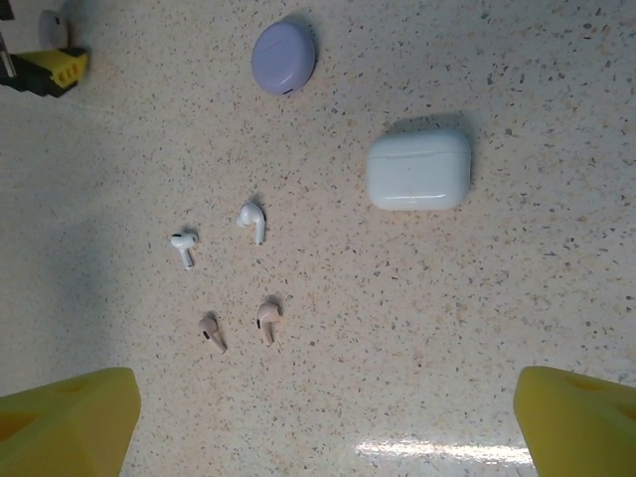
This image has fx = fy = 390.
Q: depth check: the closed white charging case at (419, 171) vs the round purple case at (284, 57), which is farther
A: The round purple case
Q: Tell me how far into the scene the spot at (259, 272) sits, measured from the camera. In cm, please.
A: Approximately 29.9 cm
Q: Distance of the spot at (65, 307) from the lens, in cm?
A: Approximately 45.5 cm
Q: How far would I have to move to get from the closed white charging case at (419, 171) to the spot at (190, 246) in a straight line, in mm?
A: Approximately 208 mm
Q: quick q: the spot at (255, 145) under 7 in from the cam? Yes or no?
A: No
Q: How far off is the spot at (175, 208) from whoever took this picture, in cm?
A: Approximately 35.1 cm
